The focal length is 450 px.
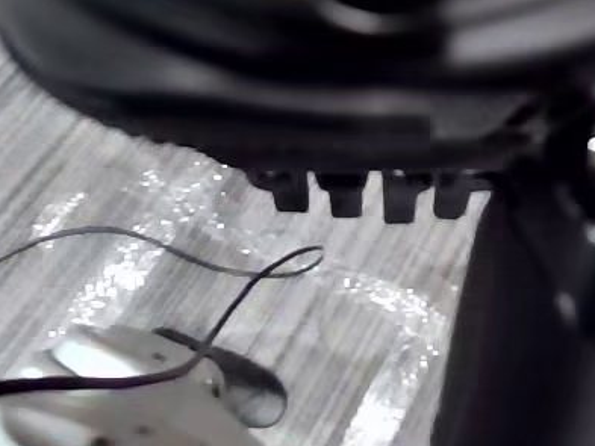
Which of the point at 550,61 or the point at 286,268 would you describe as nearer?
the point at 550,61

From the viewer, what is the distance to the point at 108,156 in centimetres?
70.0

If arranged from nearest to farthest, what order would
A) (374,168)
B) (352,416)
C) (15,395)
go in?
(374,168)
(15,395)
(352,416)

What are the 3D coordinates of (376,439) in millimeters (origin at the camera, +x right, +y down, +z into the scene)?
(106, 291, 587)

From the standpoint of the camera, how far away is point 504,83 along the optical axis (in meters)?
0.062

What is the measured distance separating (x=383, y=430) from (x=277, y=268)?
0.264m

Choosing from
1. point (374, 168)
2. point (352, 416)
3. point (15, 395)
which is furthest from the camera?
point (352, 416)

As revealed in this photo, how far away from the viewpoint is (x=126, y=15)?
3.40 inches

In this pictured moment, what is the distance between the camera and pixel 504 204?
7.1 cm

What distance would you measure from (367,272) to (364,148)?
60.8 cm

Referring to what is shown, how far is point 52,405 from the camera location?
0.581 feet

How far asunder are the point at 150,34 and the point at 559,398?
95mm

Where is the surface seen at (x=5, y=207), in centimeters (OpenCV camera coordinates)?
(-39.9, -1.9, 68.5)

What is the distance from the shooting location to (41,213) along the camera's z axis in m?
0.679

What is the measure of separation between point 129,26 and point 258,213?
0.588 metres

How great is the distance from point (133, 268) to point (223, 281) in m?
0.120

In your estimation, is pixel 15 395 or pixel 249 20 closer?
pixel 249 20

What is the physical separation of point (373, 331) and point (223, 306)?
21.1 centimetres

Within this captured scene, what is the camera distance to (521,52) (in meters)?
0.059

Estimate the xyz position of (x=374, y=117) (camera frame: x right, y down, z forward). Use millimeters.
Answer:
(12, -16, 67)

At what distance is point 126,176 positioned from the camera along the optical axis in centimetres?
69.0

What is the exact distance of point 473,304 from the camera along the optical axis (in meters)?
0.062
